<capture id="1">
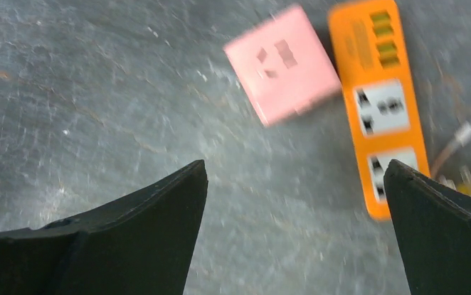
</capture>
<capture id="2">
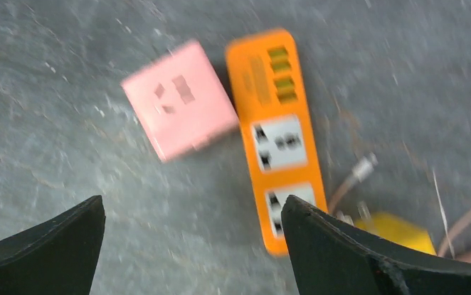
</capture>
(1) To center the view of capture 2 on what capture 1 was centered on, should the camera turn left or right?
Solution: left
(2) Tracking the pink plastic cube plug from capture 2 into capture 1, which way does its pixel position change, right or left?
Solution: right
